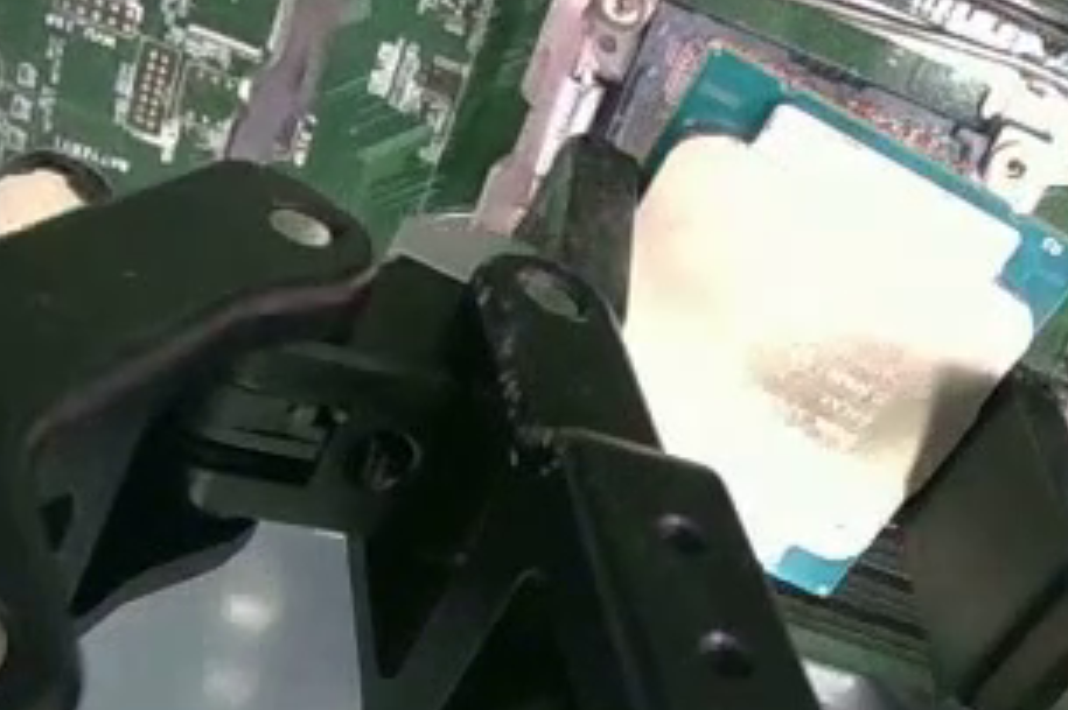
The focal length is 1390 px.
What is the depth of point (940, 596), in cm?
14.3
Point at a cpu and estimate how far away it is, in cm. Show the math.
Position in the image: (821, 341)
Endpoints: (643, 199), (955, 436)
Apparent size = sqrt((955 - 643)^2 + (436 - 199)^2) = 392 px
Physical size: about 4.1 cm
Distance = focal length * physical size / apparent size = 1390 * 4.1 / 392 = 14.5 cm
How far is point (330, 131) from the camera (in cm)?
23.6
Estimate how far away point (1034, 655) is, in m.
0.127
